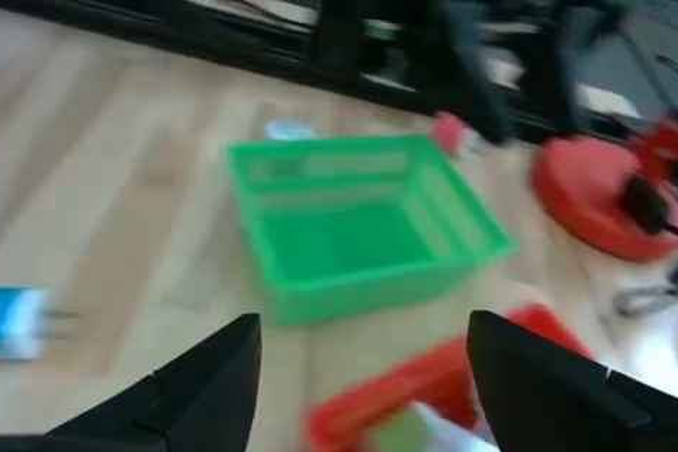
viewer distance to the green bin located at <356, 226> - 342 millimetres
